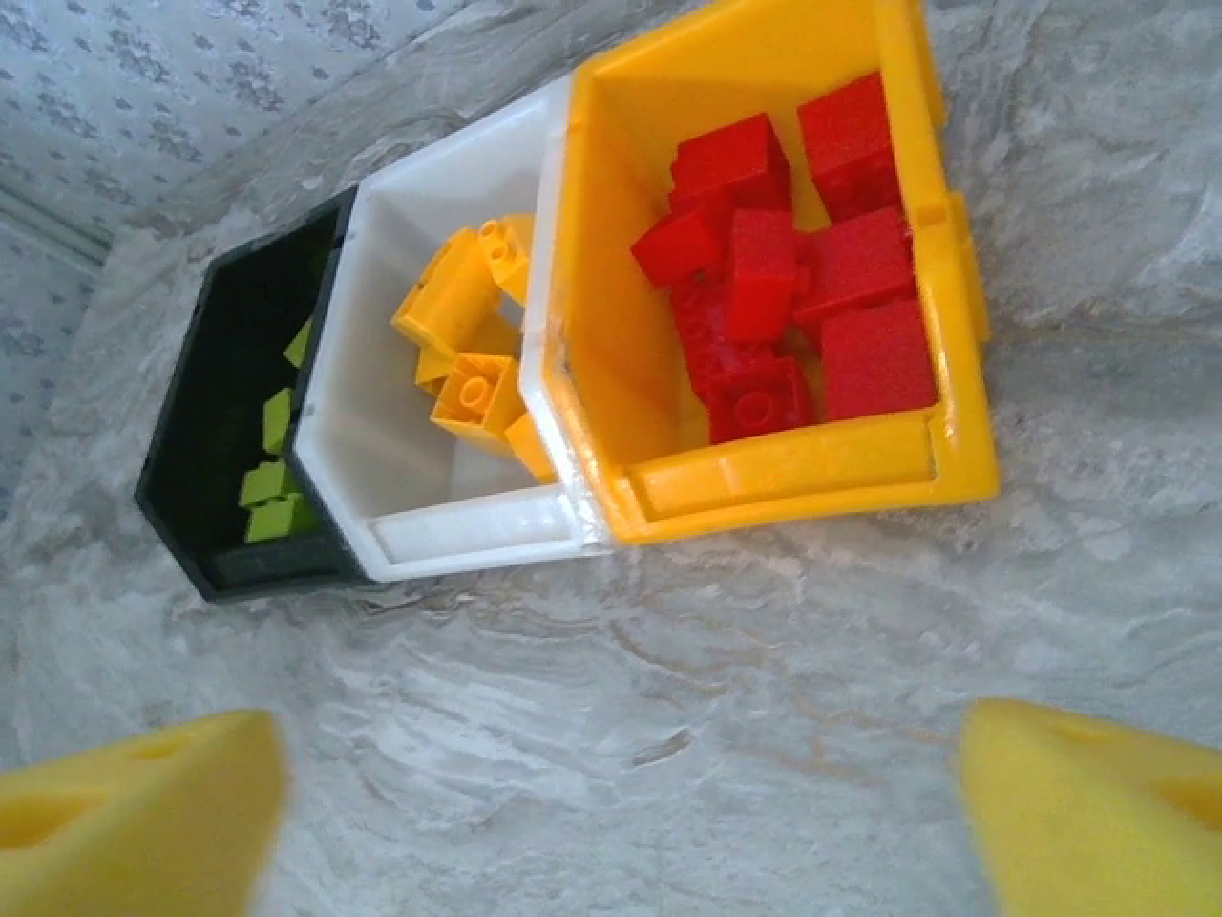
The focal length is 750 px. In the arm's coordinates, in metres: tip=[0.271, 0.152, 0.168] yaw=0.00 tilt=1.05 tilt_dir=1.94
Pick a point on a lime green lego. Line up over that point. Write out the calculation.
Lime green lego: pixel (287, 516)
Where the gripper would land: (912, 805)
Offset right in the image ≈ -0.255 m
Offset up in the image ≈ 0.137 m
Image right, in the arm's axes = (cos(yaw), sin(yaw)) = (cos(0.00), sin(0.00)) = (1.000, 0.000)
Image up, in the arm's axes = (-sin(yaw), cos(yaw)) = (0.000, 1.000)
Move = offset right · image right + offset up · image up = -0.255 · (1.000, 0.000) + 0.137 · (0.000, 1.000) = (-0.255, 0.137) m
New position = tip + move = (0.271, 0.152) + (-0.255, 0.137) = (0.016, 0.289) m
Distance to move = √((-0.255)² + 0.137²) = 0.289 m
Already lined up (within 0.02 m)? 0.289 ≥ 0.02, so no
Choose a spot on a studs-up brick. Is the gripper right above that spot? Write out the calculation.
Studs-up brick: pixel (846, 128)
Where the gripper would land: (912, 805)
Offset right in the image ≈ 0.031 m (as if seen from straight overhead; perspective puts the point's pixel left of the landing spot)
Offset up in the image ≈ 0.215 m
Image right, in the arm's axes = (cos(yaw), sin(yaw)) = (cos(0.00), sin(0.00)) = (1.000, 0.000)
Image up, in the arm's axes = (-sin(yaw), cos(yaw)) = (0.000, 1.000)
Move = offset right · image right + offset up · image up = 0.031 · (1.000, 0.000) + 0.215 · (0.000, 1.000) = (0.031, 0.215) m
New position = tip + move = (0.271, 0.152) + (0.031, 0.215) = (0.302, 0.367) m
Distance to move = √(0.031² + 0.215²) = 0.217 m
Lined up (within 0.02 m)? 0.217 ≥ 0.02, so no
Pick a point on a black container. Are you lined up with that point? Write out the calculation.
Black container: pixel (260, 291)
Where the gripper would land: (912, 805)
Offset right in the image ≈ -0.283 m
Offset up in the image ≈ 0.272 m
Image right, in the arm's axes = (cos(yaw), sin(yaw)) = (cos(0.00), sin(0.00)) = (1.000, 0.000)
Image up, in the arm's axes = (-sin(yaw), cos(yaw)) = (0.000, 1.000)
Move = offset right · image right + offset up · image up = -0.283 · (1.000, 0.000) + 0.272 · (0.000, 1.000) = (-0.283, 0.272) m
New position = tip + move = (0.271, 0.152) + (-0.283, 0.272) = (-0.012, 0.424) m
Distance to move = √((-0.283)² + 0.272²) = 0.393 m
Lined up (within 0.02 m)? 0.393 ≥ 0.02, so no
